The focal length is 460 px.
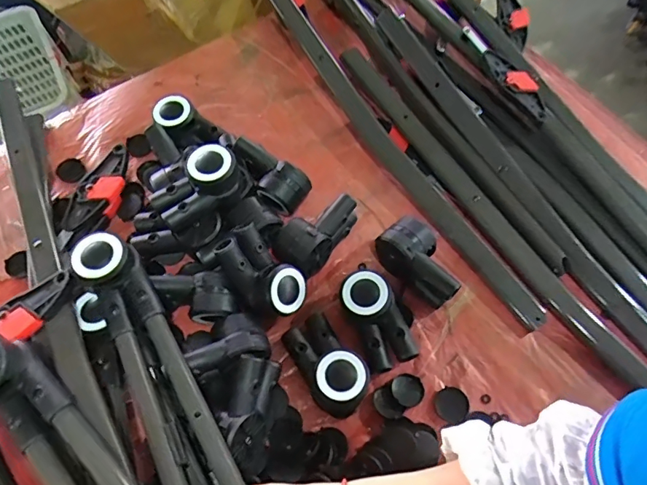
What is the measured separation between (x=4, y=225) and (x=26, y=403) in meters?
0.29

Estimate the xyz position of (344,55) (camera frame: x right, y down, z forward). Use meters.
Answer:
(0.030, -0.264, 0.656)

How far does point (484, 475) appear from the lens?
1.122ft

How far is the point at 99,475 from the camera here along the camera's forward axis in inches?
14.46

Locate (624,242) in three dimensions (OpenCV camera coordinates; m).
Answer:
(0.354, 0.000, 0.546)

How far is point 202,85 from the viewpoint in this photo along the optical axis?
679 mm

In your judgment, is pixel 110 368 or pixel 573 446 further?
pixel 110 368

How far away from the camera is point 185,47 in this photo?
29.71 inches

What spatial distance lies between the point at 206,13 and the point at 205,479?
26.52 inches

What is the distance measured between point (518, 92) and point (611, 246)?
0.740 feet

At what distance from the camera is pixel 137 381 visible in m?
0.43

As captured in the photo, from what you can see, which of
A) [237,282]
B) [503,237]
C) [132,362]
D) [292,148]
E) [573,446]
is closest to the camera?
[573,446]

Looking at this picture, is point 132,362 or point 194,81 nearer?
point 132,362

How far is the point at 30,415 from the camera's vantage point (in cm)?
40.1

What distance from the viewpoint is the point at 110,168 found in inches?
22.55

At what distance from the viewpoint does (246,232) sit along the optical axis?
49.2 centimetres

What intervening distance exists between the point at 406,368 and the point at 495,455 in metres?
0.16

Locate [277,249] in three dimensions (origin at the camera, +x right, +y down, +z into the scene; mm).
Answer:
(-52, 8, 534)

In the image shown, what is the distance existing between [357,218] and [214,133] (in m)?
0.22

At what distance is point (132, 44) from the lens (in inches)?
28.42

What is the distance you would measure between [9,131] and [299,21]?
1.334ft

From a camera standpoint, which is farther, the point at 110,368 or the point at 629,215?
the point at 629,215

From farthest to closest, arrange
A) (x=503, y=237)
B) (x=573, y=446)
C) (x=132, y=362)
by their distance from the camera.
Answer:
1. (x=503, y=237)
2. (x=132, y=362)
3. (x=573, y=446)
